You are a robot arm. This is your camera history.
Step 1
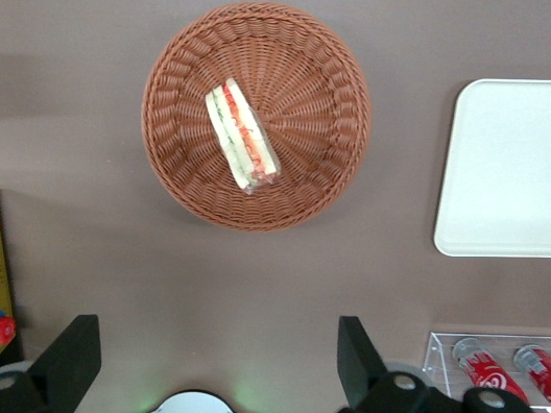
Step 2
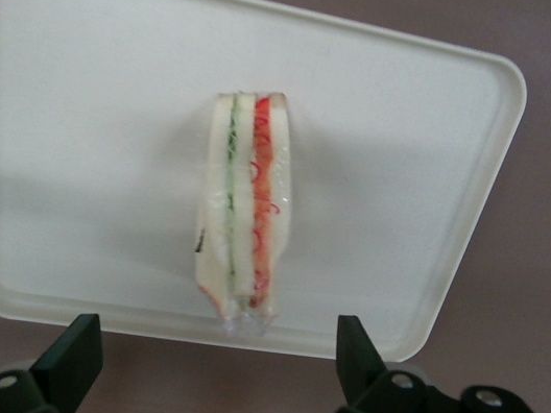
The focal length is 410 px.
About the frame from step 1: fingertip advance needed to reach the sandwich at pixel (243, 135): 33.8 cm
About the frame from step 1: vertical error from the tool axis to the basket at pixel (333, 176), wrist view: up: 0.8 cm
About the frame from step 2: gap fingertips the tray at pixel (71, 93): 19.4 cm
